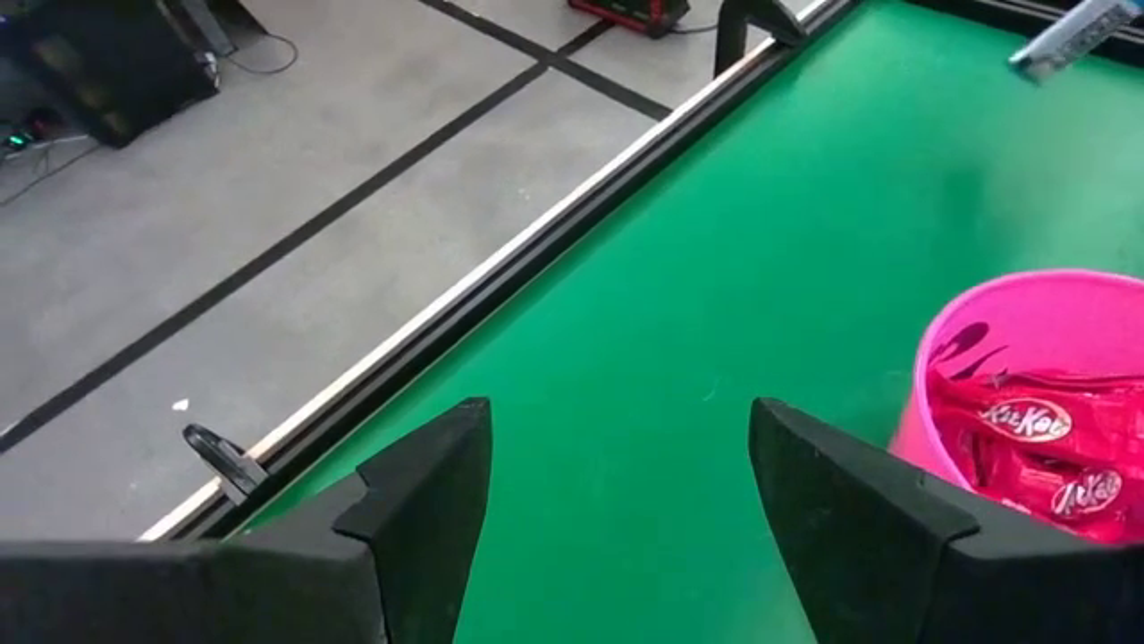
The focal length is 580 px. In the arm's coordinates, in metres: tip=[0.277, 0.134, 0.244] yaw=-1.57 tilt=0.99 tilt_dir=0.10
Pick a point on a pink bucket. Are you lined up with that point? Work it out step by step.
Pink bucket: at (1055, 319)
Where the gripper would land if lowered vertically: (668, 636)
Offset right in the image: about 0.199 m
Offset up in the image: about 0.118 m
Image right, in the arm's axes = (cos(yaw), sin(yaw)) = (cos(-1.57), sin(-1.57)) = (0.001, -1.000)
Image up, in the arm's axes = (-sin(yaw), cos(yaw)) = (1.000, 0.001)
Move = offset right * image right + offset up * image up = 0.199 * (0.001, -1.000) + 0.118 * (1.000, 0.001) = (0.118, -0.199) m
New position = tip + move = (0.277, 0.134) + (0.118, -0.199) = (0.395, -0.065) m
Distance to move = sqrt(0.118^2 + (-0.199)^2) = 0.231 m
Lined up (within 0.02 m)? 0.231 >= 0.02, so no
